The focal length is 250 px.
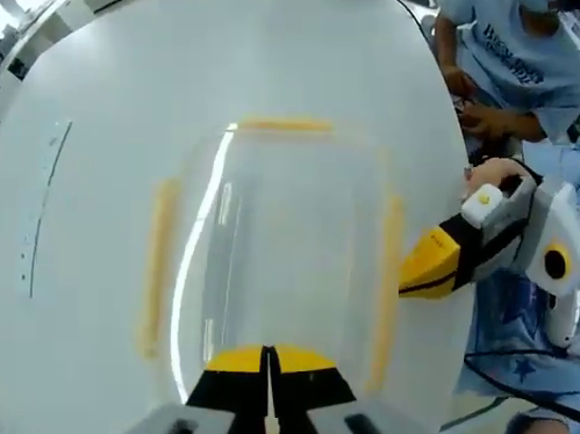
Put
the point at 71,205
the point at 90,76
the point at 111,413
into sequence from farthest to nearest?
the point at 90,76 → the point at 71,205 → the point at 111,413

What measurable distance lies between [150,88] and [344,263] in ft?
1.064

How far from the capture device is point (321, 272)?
203mm

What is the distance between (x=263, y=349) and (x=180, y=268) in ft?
0.452

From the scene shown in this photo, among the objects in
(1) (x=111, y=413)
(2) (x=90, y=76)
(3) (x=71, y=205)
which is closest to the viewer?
(1) (x=111, y=413)

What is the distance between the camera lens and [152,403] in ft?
0.553

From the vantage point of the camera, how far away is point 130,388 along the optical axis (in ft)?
0.562

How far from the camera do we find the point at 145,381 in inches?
6.89

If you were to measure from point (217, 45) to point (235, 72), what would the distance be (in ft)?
0.254

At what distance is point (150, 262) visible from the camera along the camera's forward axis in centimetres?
20.6

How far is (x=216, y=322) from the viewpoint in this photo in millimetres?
193

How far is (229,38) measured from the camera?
280 mm

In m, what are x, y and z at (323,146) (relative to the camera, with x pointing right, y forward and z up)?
(0.033, 0.231, 0.068)

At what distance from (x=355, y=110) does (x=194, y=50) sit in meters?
0.245

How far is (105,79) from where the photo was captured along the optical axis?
0.280 meters

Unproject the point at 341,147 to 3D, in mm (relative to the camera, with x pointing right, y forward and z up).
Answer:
(51, 230, 68)

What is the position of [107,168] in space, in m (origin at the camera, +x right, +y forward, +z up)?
(-0.219, 0.234, 0.063)

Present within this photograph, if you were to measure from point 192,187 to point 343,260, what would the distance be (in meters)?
0.156

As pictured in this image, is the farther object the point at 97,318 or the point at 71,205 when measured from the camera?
the point at 71,205

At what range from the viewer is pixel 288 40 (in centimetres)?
27.4

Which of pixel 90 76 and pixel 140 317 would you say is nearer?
pixel 140 317

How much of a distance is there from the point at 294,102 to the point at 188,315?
0.238 metres

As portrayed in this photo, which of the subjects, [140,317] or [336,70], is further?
[336,70]
